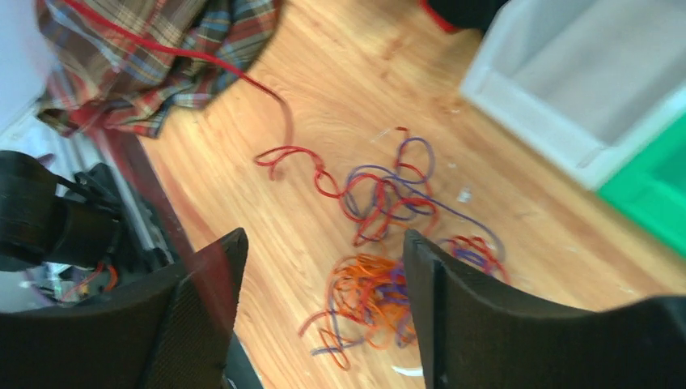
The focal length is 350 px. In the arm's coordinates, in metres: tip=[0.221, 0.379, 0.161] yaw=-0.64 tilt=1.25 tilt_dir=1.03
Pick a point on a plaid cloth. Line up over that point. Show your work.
Plaid cloth: pixel (117, 83)
Where the gripper would land: (375, 274)
Offset right in the image ≈ -0.287 m
Offset up in the image ≈ 0.220 m
Image right, in the arm's axes = (cos(yaw), sin(yaw)) = (cos(-0.64), sin(-0.64)) = (0.802, -0.597)
Image up, in the arm's axes = (-sin(yaw), cos(yaw)) = (0.597, 0.802)
Move = offset right × image right + offset up × image up = -0.287 × (0.802, -0.597) + 0.220 × (0.597, 0.802) = (-0.099, 0.348) m
Target = tip + move = (0.221, 0.379) + (-0.099, 0.348) = (0.122, 0.727) m
Length of the move = √((-0.099)² + 0.348²) = 0.362 m
Lined up to begin with (within 0.02 m)? 0.362 ≥ 0.02, so no
